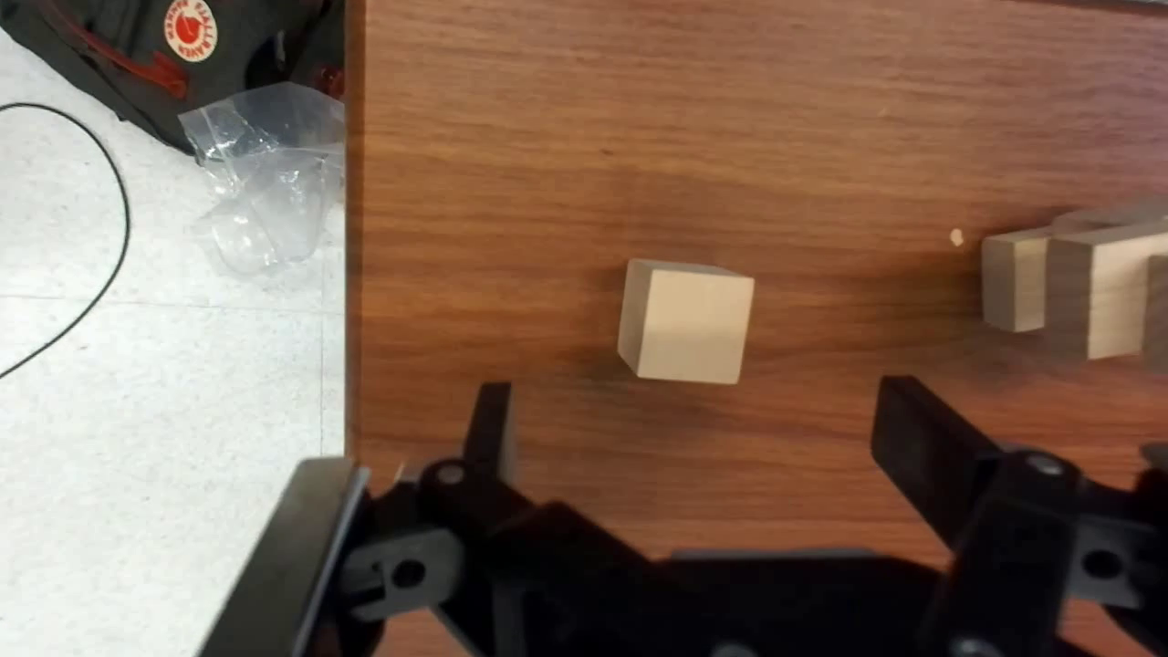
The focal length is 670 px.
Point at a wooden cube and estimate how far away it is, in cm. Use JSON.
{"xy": [687, 299], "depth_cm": 18.1}
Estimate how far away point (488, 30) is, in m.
0.19
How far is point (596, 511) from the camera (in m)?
0.23
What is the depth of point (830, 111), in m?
0.21
